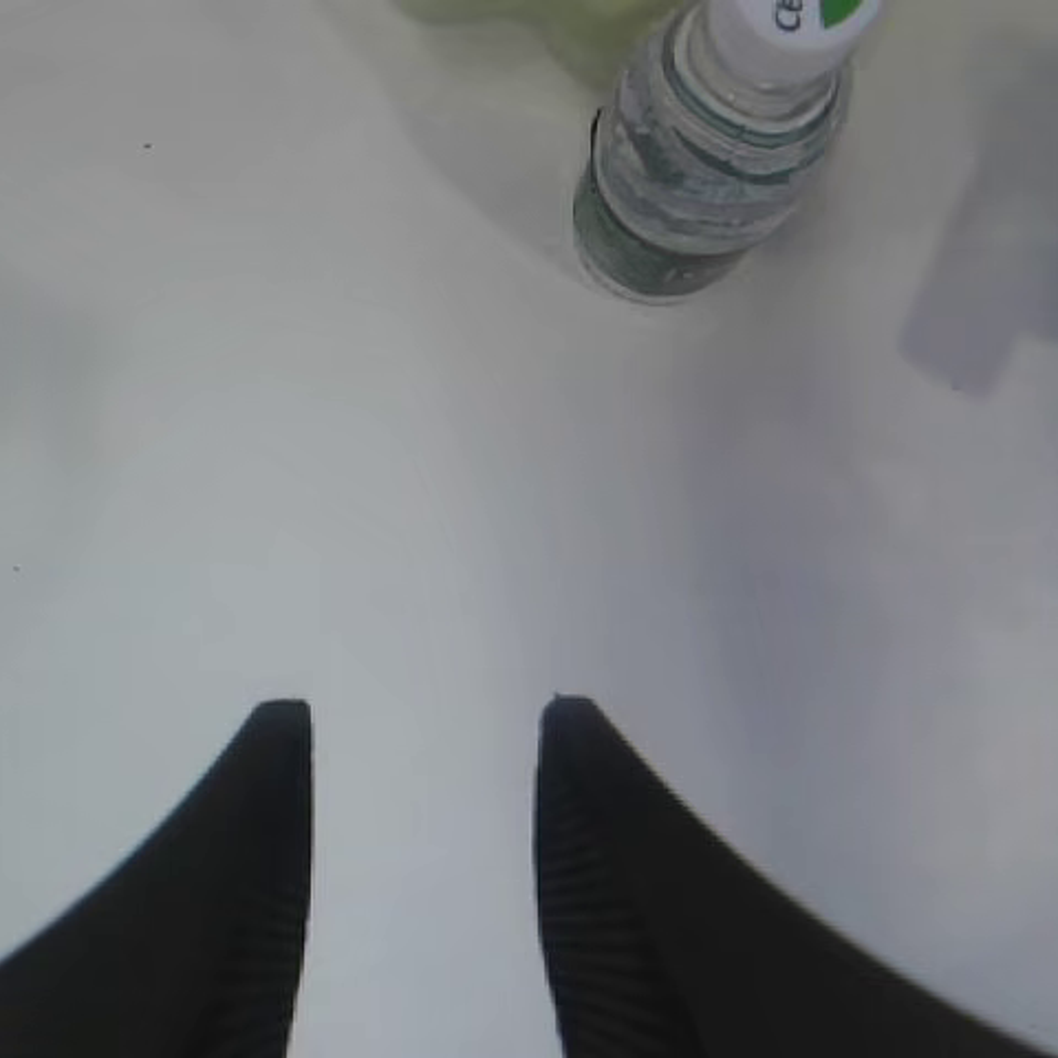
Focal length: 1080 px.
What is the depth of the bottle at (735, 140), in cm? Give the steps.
True size ~ 5.5 cm
Edges: (617, 81), (812, 179)
Size in the image = sqrt((812 - 617)**2 + (179 - 81)**2) = 218 px
Depth = focal length * true size / size in the image = 1080 * 5.5 / 218 = 27.2 cm
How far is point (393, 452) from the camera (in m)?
0.392
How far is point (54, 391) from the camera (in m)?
0.404
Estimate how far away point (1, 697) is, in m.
0.403
